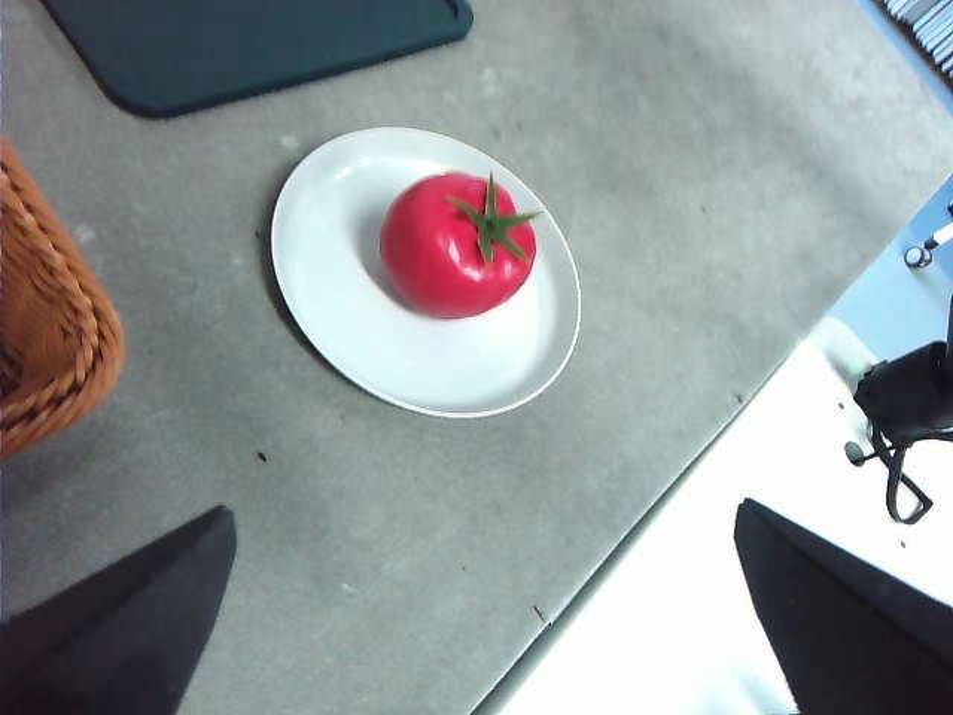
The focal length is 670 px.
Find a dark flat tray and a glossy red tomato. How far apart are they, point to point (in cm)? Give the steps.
Dark flat tray: at (240, 45), depth ≈ 40.2 cm
Glossy red tomato: at (450, 246), depth ≈ 33.9 cm
Offset across the image ≈ 18.1 cm
Depth offset = 40.2 − 33.9 = 6.3 cm
Total distance = √(offset across the image² + depth offset²) = √(18.1² + 6.3²) = 19.2 cm
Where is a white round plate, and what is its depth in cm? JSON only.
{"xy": [344, 313], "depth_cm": 36.6}
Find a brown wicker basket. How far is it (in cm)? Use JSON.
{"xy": [45, 319], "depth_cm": 25.9}
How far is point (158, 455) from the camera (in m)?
0.302
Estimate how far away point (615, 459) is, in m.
0.410
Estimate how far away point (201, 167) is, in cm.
36.6
